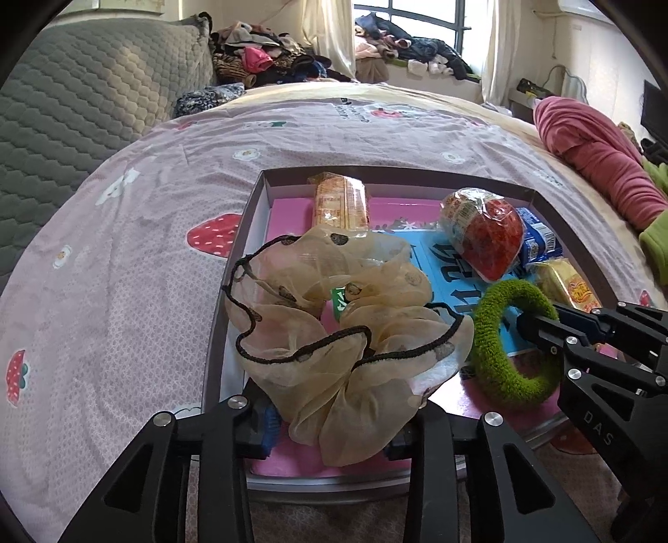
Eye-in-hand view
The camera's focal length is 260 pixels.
Query: I'm wondering how far the tray at column 241, row 241 is from the spot at pixel column 282, row 271.
[1] 0.07 m
[2] 0.09 m
Result: 1
Query: Please tell me the depth of the spot at pixel column 153, row 260 as seen from the camera.
[1] 0.18 m
[2] 0.28 m
[3] 0.44 m
Result: 1
Query: How far does the tray at column 241, row 241 lie from the point of view of this shot?
[1] 0.06 m
[2] 0.09 m
[3] 0.15 m
[4] 0.25 m
Result: 3
Query: How much more distant than the spot at pixel column 252, row 270 is the spot at pixel column 277, row 107?
[1] 0.17 m
[2] 0.37 m
Result: 2
Query: which is deeper the spot at pixel column 185, row 282 or the spot at pixel column 282, row 271
[1] the spot at pixel column 282, row 271
[2] the spot at pixel column 185, row 282
Result: 2
Query: The spot at pixel column 302, row 290 is less than 0.06 m from camera, true?
[1] No
[2] Yes
Result: 1
